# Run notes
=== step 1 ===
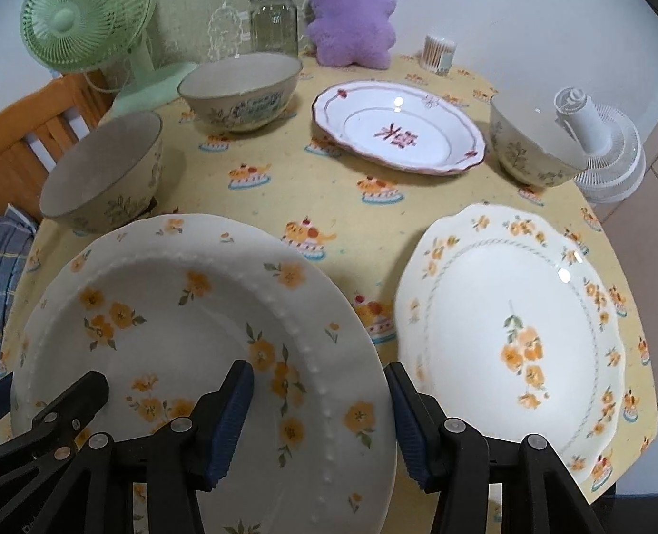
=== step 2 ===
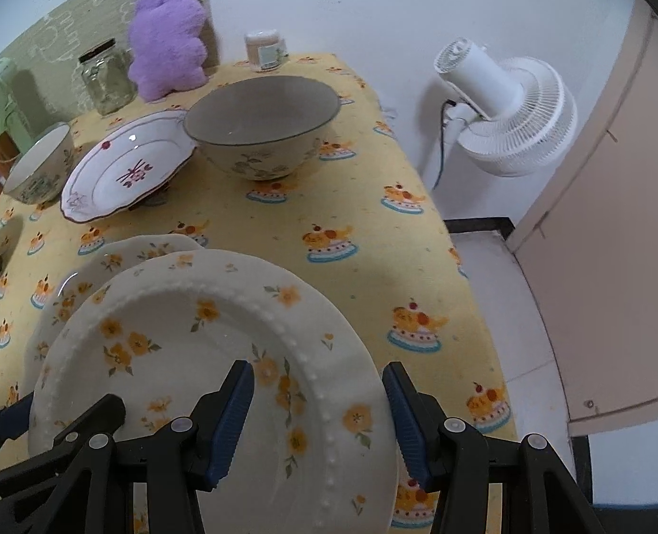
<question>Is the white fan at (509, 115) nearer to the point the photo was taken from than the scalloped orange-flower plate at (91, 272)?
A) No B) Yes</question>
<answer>A) No</answer>
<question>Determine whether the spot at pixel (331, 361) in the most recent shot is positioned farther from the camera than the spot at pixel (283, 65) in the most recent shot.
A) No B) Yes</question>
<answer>A) No</answer>
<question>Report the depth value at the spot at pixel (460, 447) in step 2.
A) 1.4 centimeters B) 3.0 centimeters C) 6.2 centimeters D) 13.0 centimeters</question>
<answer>C) 6.2 centimeters</answer>
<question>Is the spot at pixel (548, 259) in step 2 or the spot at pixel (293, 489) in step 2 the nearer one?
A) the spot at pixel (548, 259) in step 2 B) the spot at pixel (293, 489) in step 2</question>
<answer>B) the spot at pixel (293, 489) in step 2</answer>
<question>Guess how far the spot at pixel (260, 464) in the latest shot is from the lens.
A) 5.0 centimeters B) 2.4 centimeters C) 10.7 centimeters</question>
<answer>C) 10.7 centimeters</answer>
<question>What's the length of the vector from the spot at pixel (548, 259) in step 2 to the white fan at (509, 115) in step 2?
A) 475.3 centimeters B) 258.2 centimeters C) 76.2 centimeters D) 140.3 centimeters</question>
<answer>C) 76.2 centimeters</answer>
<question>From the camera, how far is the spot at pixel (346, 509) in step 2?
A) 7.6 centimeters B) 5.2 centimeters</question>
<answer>A) 7.6 centimeters</answer>
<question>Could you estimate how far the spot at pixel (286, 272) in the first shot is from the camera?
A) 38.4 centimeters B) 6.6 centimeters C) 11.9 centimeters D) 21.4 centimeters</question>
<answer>C) 11.9 centimeters</answer>
